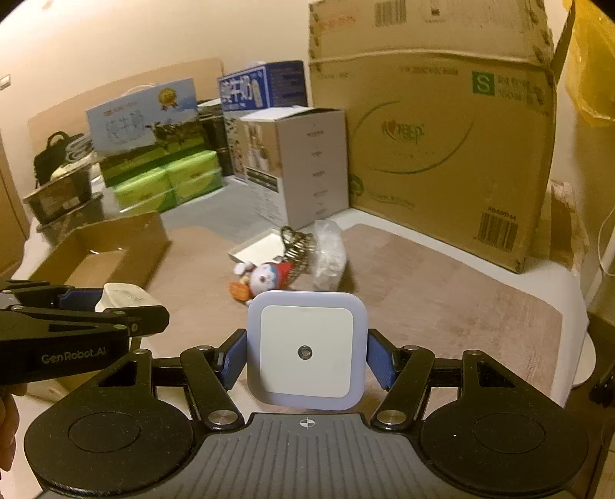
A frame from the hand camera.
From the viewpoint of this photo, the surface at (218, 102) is 1.350 m away.
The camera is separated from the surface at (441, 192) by 0.358 m.
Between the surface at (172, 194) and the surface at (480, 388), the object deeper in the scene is the surface at (172, 194).
